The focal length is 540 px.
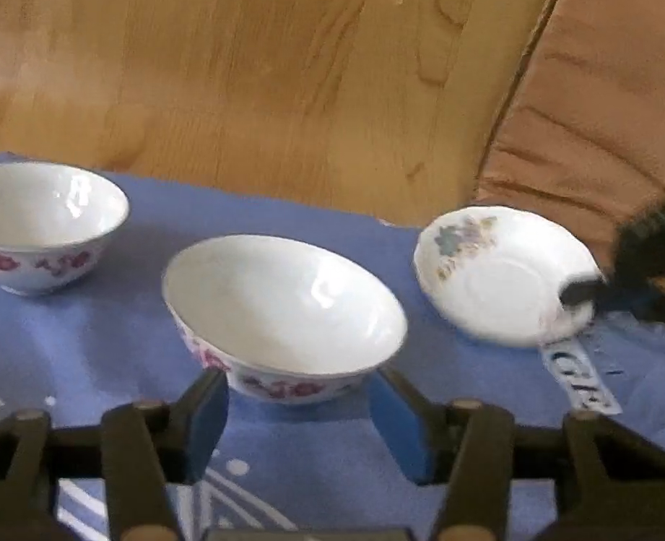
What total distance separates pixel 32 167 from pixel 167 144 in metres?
0.166

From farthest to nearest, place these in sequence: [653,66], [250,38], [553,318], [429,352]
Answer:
[653,66] > [250,38] > [553,318] > [429,352]

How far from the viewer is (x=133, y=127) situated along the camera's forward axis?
39.0cm

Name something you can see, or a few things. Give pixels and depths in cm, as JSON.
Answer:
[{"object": "saucer", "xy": [500, 282], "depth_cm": 32.4}]

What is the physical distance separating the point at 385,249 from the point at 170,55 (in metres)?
0.225

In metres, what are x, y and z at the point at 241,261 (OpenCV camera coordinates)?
(-0.039, -0.004, 0.227)

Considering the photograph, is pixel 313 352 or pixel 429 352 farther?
pixel 429 352

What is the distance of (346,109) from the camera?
0.433m

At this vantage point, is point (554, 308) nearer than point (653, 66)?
Yes

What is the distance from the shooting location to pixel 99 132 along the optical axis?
1.250ft

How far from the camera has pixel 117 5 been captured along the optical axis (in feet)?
1.172

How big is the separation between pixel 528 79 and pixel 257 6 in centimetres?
24.0

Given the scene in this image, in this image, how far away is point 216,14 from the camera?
0.376 metres

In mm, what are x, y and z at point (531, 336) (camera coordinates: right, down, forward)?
(111, 37, 283)

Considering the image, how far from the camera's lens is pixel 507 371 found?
26.4 centimetres

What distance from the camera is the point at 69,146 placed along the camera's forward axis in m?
0.371

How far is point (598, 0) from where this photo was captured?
1.292 ft

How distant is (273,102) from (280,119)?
15 millimetres
